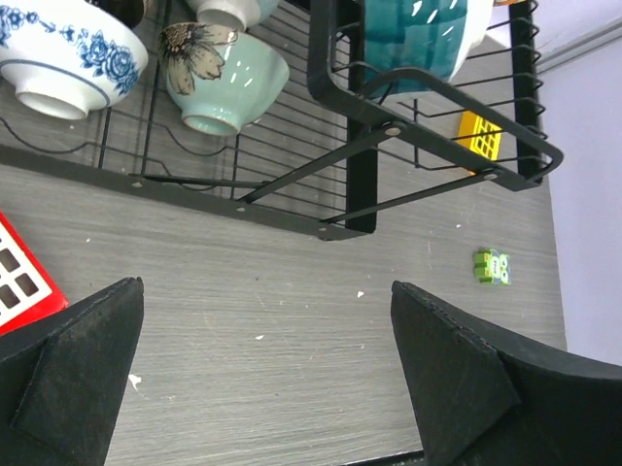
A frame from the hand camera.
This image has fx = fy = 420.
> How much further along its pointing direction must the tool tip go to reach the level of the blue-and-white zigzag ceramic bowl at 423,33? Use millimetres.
117 millimetres
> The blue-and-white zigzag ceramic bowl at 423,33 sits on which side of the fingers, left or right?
Right
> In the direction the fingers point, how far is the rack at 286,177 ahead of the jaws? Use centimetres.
15.2 centimetres
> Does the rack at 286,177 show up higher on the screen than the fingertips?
Yes
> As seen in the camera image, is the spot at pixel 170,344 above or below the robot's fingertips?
Below
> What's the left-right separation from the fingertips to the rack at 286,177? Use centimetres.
Right: 1.3 centimetres
